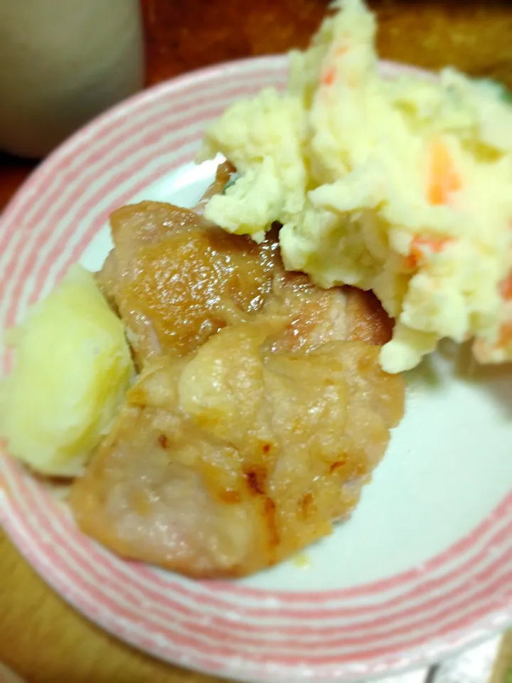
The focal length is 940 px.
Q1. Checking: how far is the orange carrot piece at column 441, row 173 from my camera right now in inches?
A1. around 10.3in

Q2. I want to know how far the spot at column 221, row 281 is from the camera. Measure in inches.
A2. around 10.9in

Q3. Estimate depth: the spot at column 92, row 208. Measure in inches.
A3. around 12.3in

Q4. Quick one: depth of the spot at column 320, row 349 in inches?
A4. around 10.8in

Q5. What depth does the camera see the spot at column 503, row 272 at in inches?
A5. around 10.3in

